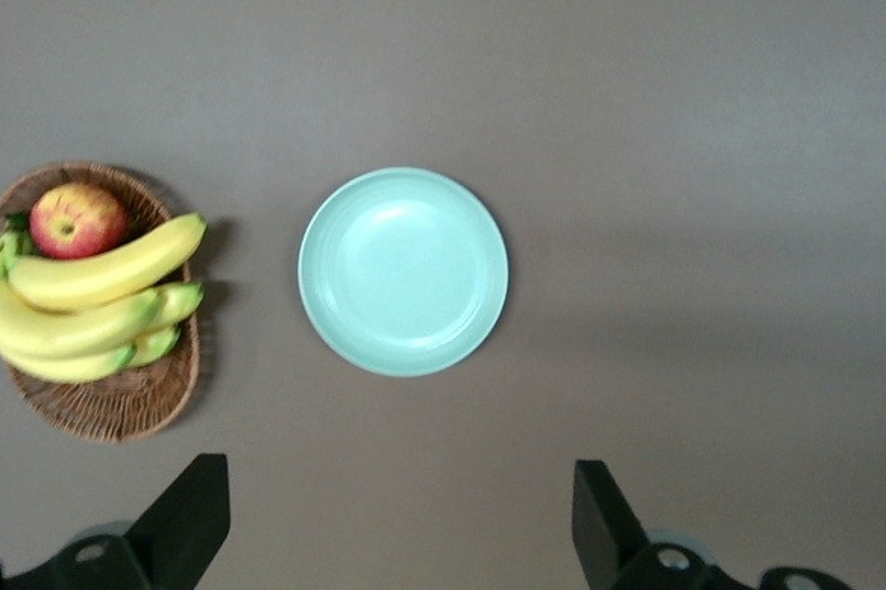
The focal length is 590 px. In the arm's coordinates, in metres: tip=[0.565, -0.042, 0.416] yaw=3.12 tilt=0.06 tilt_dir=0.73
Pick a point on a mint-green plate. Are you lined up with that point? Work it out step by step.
Mint-green plate: pixel (401, 255)
Spot straight below the gripper: (447, 279)
Error right in the picture ≈ -0.045 m
Error up in the picture ≈ 0.025 m
Picture right, in the arm's axes = (cos(yaw), sin(yaw)) = (cos(3.12), sin(3.12)) = (-1.000, 0.022)
Picture up, in the arm's axes = (-sin(yaw), cos(yaw)) = (-0.022, -1.000)
Move = error right × picture right + error up × picture up = -0.045 × (-1.000, 0.022) + 0.025 × (-0.022, -1.000) = (0.044, -0.026) m
Goal = tip + move = (0.565, -0.042) + (0.044, -0.026) = (0.609, -0.068) m
Length of the move = √(0.044² + (-0.026)²) = 0.051 m
Lined up (within 0.02 m)? 0.051 ≥ 0.02, so no
